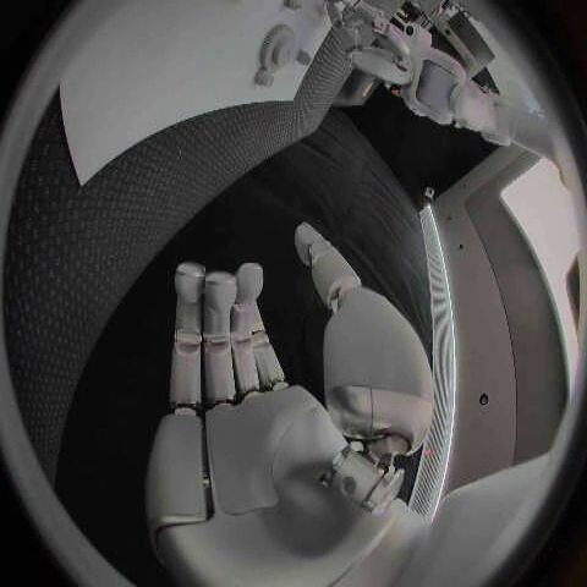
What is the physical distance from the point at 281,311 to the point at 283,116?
0.494 m

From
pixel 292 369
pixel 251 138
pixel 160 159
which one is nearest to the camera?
pixel 160 159

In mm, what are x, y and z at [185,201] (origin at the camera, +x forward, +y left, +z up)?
(210, 158, 113)

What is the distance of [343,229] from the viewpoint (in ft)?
3.083

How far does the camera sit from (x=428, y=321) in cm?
120.4

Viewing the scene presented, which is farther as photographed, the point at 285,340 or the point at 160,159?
the point at 285,340

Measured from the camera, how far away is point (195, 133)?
0.467 ft

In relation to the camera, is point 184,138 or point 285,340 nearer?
point 184,138

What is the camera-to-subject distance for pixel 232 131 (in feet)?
0.662

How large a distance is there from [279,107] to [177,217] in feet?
0.857

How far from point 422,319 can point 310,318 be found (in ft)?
3.820

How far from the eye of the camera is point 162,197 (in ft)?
0.519

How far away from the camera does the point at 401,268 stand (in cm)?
117.5

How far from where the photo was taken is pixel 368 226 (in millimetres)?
1104

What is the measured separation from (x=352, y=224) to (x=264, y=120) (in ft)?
2.929

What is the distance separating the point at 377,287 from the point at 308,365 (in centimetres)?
59.8

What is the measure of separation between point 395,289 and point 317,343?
30.38 inches

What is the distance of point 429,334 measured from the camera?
1.150 meters

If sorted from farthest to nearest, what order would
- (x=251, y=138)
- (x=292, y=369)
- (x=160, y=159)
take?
(x=292, y=369)
(x=251, y=138)
(x=160, y=159)

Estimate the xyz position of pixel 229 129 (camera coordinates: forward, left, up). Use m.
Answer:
(0.191, 0.088, 0.196)

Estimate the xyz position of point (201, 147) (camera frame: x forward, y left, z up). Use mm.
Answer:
(167, 115, 154)

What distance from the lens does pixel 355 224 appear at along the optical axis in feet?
3.348
